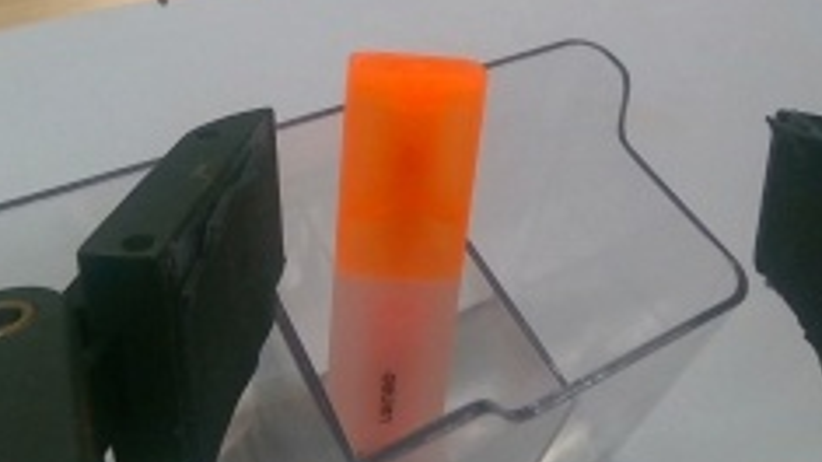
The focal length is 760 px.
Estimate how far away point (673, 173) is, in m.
0.284
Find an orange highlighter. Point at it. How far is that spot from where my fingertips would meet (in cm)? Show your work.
Where the fingertips would meet: pixel (513, 193), depth ≈ 11.2 cm
Orange highlighter: pixel (404, 239), depth ≈ 13.3 cm
Forward = object depth - fingertip depth = 13.3 - 11.2 = 2.1 cm
Right of the fingertips ≈ -1.7 cm
Down from the fingertips ≈ 0.9 cm
Distance = √(forward² + right² + down²) = √(2.1² + (-1.7)² + 0.9²) = 2.8 cm
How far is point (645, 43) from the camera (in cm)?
33.9
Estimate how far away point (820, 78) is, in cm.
34.0
